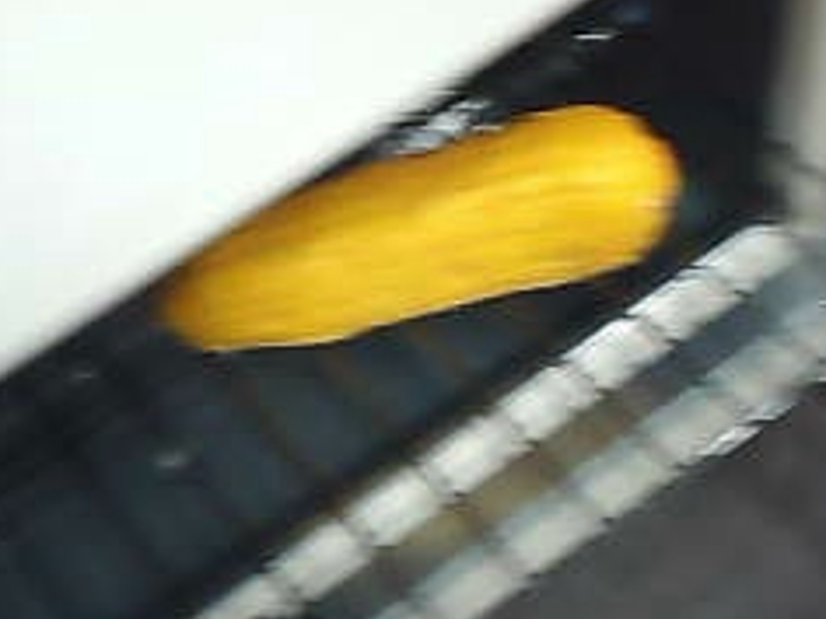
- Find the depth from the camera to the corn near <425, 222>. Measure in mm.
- 382mm.
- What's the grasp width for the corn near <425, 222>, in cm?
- The corn near <425, 222>: about 3.9cm.
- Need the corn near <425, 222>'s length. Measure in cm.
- Estimated 13.2cm.
